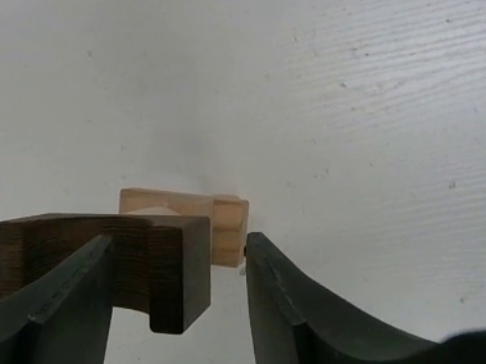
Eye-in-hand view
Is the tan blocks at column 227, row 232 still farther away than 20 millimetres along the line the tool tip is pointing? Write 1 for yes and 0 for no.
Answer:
1
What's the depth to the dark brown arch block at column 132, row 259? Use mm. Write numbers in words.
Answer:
one hundred forty-eight millimetres
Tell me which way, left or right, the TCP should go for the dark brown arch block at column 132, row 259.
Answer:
left
